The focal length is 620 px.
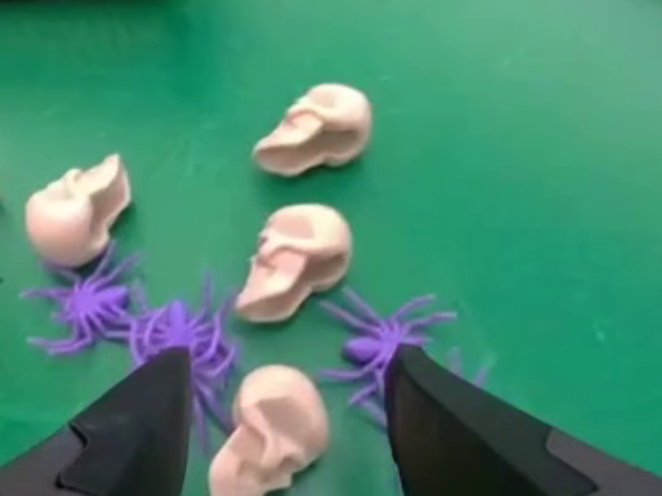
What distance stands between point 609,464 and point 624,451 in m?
0.089

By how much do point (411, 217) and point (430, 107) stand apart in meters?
0.043

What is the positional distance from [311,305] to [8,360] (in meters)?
0.078

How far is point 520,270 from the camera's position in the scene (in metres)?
0.176

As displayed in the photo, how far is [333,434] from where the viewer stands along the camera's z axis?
14.5cm

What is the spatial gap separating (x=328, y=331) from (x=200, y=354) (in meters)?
0.032

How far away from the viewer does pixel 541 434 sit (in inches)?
3.04

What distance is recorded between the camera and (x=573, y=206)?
188 millimetres

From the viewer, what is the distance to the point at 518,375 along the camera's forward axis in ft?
0.519

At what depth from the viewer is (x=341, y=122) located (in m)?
0.170

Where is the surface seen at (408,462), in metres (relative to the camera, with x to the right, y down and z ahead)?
(0.011, 0.032, 0.095)

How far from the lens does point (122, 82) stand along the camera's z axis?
0.650ft

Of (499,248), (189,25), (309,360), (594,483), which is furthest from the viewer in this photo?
(189,25)

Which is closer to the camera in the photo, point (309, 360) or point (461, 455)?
point (461, 455)

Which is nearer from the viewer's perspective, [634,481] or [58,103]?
[634,481]

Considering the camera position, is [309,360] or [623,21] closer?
[309,360]

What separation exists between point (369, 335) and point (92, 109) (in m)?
0.113

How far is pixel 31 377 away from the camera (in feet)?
0.470

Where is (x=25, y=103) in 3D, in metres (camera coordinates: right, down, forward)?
(-0.098, -0.047, 0.189)

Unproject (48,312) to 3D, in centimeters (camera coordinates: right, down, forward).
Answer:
(-7.3, 1.7, 15.2)

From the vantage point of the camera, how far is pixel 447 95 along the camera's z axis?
8.19 inches

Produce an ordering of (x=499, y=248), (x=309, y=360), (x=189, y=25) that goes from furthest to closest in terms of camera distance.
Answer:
1. (x=189, y=25)
2. (x=499, y=248)
3. (x=309, y=360)

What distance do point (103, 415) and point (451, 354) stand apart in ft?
0.337
